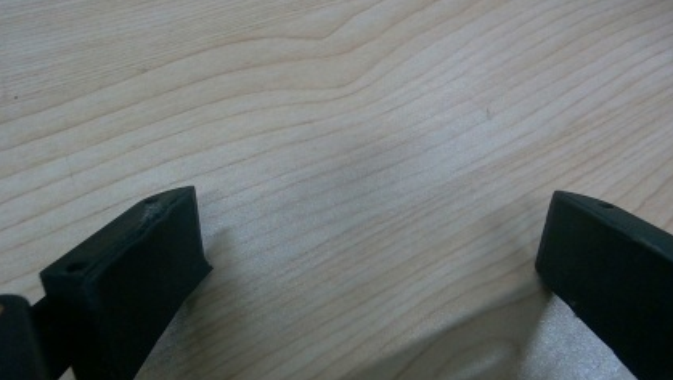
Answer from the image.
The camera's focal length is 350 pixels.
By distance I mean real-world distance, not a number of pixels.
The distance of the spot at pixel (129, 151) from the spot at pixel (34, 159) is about 3.0 centimeters.
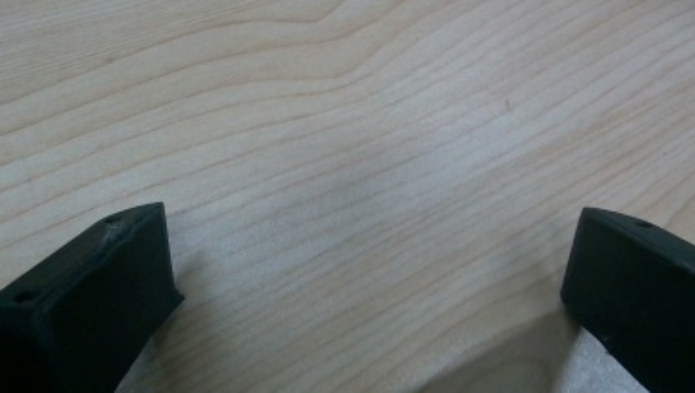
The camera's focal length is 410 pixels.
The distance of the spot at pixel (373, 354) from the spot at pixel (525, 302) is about 3.8 centimeters.
